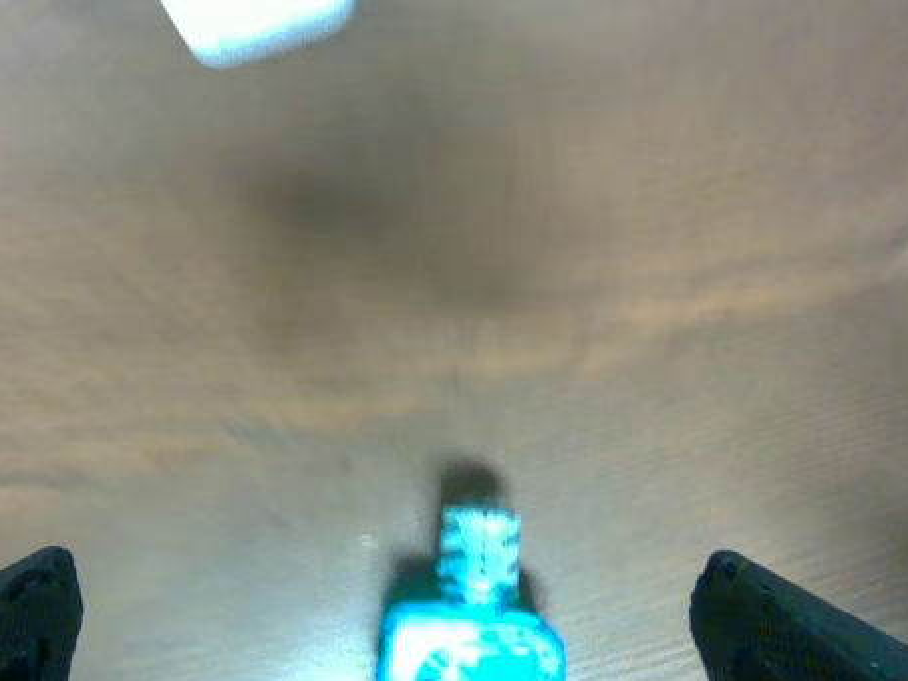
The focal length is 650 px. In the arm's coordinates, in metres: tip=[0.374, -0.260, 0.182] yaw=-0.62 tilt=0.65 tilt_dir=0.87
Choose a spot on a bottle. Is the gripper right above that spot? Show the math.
Bottle: at (471, 658)
Going straight down, the gripper lands at: (353, 518)
Gap right in the picture ≈ 0.045 m
Gap up in the picture ≈ -0.050 m
Picture right, in the arm's axes = (cos(yaw), sin(yaw)) = (cos(-0.62), sin(-0.62)) = (0.814, -0.581)
Picture up, in the arm's axes = (-sin(yaw), cos(yaw)) = (0.581, 0.814)
Move = gap right · picture right + gap up · picture up = 0.045 · (0.814, -0.581) + (-0.050) · (0.581, 0.814) = (0.008, -0.067) m
New position = tip + move = (0.374, -0.260) + (0.008, -0.067) = (0.382, -0.327) m
Length of the move = √(0.008² + (-0.067)²) = 0.067 m
Lined up (within 0.02 m)? 0.067 ≥ 0.02, so no
